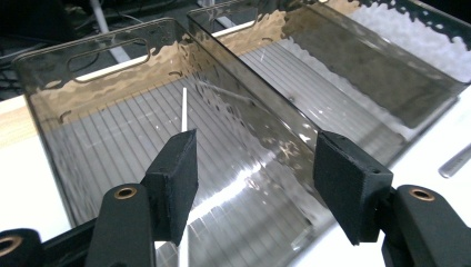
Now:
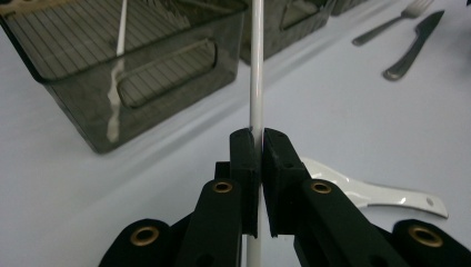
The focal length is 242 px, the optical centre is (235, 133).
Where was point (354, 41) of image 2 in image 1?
[441, 171]
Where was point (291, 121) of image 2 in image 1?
out of view
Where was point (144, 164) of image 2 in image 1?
out of view
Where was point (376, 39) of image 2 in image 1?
[463, 165]
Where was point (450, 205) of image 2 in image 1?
out of view
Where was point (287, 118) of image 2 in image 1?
out of view
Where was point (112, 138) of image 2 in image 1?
out of view
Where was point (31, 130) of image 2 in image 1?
out of view
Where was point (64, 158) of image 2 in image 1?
out of view
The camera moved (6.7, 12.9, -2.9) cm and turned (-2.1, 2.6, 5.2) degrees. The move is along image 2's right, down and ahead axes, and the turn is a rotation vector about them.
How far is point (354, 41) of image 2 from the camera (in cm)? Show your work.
Same point in image 1: (441, 171)
Lens distortion: small
Without the rotation = (441, 171) rotated by (2.1, -2.6, -5.2) degrees = (424, 143)
Shift in y = 143 − 41 = 102 px
Pixels from centre = 143 − 133 = 10 px
Depth = (focal length × move down − pixels from centre × move ahead) / shift = (242 × 12.9 − 10 × (-2.9)) / 102 = (3121.8 − (-29)) / 102 = 3150.8 / 102 = 30.9 cm
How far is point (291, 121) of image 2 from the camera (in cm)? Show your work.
Same point in image 1: out of view, so can't triangulate
Estimated depth ≈ 23.1 cm
